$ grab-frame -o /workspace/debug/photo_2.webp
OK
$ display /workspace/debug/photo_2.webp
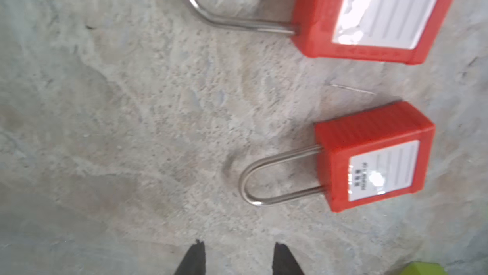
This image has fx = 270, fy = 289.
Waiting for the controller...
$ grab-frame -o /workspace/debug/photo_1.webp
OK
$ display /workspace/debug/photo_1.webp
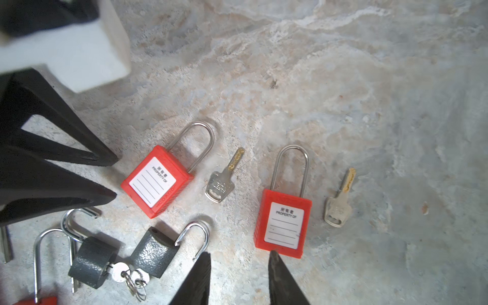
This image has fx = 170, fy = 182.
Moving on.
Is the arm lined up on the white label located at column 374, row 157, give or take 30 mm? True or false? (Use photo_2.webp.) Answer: False.
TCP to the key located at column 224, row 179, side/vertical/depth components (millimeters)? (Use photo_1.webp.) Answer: Left: 8 mm; up: 3 mm; forward: 76 mm.
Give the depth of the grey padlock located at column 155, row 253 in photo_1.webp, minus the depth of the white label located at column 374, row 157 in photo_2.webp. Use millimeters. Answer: 33 mm.
